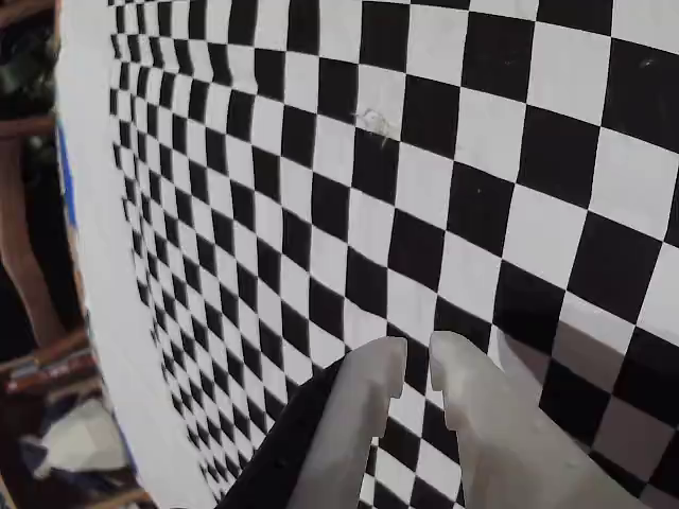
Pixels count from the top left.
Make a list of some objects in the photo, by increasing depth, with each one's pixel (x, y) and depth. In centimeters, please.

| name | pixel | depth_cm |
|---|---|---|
| black and white checkered sheet | [309, 182] | 20.2 |
| brown wooden chair | [17, 256] | 69.1 |

